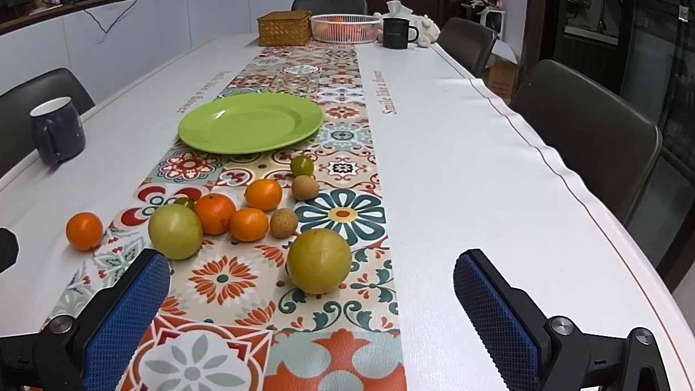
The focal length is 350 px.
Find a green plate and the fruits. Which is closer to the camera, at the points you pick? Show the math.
Green plate: pixel (251, 121), depth ≈ 54.3 cm
Fruits: pixel (246, 217), depth ≈ 30.3 cm
Depths: 30.3 < 54.3
Closer to the camera: fruits
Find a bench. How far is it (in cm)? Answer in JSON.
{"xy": [474, 166], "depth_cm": 41.9}
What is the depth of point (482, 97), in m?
0.66
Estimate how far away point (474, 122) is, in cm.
54.3
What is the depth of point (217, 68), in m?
0.88
